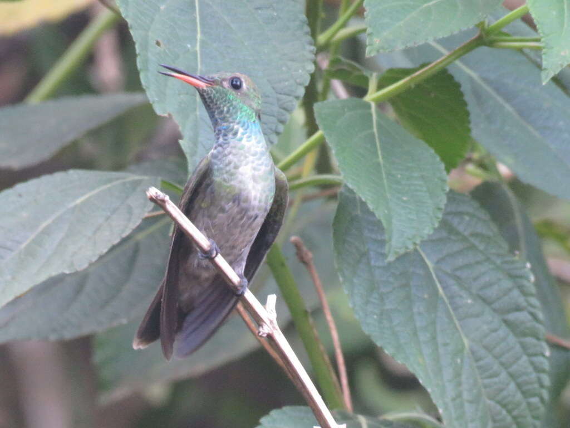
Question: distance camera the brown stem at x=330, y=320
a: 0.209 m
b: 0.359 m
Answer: b

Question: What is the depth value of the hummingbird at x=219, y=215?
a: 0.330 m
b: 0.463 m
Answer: a

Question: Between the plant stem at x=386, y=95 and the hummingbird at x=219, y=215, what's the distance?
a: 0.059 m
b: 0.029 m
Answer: a

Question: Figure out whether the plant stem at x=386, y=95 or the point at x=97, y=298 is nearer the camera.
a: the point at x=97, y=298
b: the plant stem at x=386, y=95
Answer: b

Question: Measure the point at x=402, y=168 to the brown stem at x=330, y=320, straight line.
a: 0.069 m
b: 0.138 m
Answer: a

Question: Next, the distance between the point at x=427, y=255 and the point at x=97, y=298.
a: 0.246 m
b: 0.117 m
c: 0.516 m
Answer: b

